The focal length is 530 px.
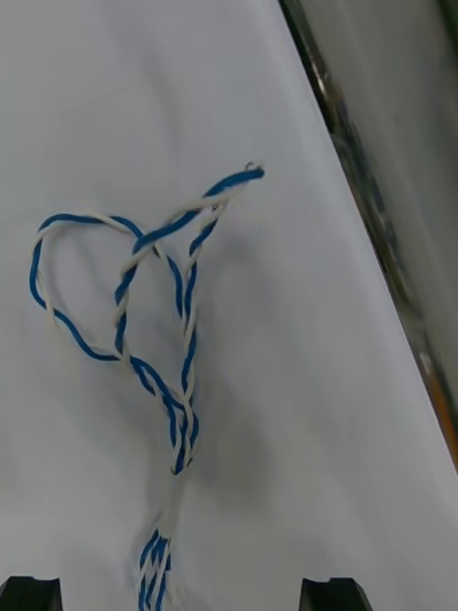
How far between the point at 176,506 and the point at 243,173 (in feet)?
0.248

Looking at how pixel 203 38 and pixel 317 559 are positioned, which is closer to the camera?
pixel 203 38

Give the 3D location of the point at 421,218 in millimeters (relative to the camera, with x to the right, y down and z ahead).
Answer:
(32, -15, 94)

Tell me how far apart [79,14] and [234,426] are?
0.084 m

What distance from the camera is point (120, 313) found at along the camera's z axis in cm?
10.6

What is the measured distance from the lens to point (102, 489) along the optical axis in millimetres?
119

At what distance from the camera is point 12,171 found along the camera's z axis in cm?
9.7

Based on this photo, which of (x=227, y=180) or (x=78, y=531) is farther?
(x=78, y=531)

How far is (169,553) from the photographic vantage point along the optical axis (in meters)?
0.125

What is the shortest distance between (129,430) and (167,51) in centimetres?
7.5

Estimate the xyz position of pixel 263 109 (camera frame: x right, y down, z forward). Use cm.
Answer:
(0.6, -3.4, 9.6)

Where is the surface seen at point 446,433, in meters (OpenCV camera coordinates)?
(0.046, 0.027, 0.115)

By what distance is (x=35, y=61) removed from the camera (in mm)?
92

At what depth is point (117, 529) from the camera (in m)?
0.122

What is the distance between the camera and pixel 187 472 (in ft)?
0.386

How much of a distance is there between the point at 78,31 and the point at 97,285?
0.147 feet

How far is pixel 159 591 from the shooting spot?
12.8cm

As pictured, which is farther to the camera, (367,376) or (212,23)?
(367,376)

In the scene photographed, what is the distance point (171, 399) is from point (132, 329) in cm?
1.8

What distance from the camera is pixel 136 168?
0.321 feet

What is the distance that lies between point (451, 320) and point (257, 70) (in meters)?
0.057
